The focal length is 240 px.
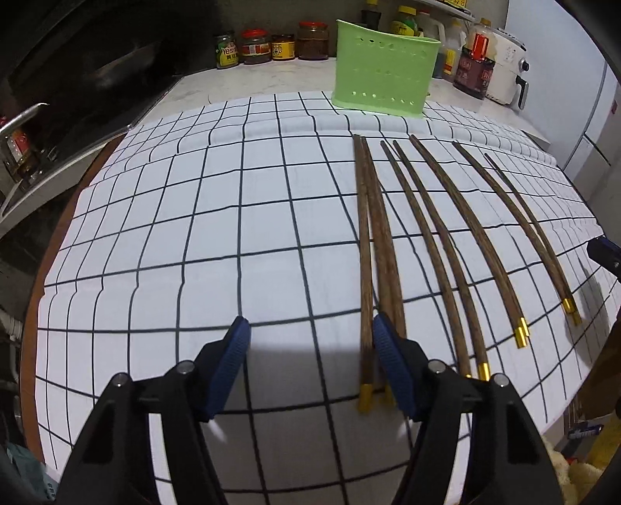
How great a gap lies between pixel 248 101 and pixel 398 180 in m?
0.268

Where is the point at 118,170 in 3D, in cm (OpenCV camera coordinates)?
(-24.1, -11.5, 21.2)

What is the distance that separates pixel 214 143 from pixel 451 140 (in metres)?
0.300

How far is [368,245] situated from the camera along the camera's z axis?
157 millimetres

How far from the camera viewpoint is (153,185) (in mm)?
192

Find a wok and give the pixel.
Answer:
(97,78)

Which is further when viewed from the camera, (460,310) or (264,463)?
(460,310)

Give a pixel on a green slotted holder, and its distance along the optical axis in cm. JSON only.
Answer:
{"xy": [384, 74], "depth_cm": 23.4}

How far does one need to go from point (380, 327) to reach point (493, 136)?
1.292 ft

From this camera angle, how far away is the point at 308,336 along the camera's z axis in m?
0.125

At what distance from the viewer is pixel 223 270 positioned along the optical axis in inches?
5.67

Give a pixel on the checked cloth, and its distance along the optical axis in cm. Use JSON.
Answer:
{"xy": [193, 232], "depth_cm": 16.1}

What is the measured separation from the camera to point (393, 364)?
0.086 metres

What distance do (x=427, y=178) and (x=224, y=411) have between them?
24.7 centimetres

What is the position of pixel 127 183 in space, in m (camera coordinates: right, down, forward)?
(-0.200, -0.086, 0.196)

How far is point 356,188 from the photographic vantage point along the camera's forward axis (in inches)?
7.46

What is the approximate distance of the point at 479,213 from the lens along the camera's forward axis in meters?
0.180

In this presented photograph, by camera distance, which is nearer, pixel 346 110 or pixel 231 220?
pixel 231 220

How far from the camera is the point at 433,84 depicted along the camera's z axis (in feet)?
1.498
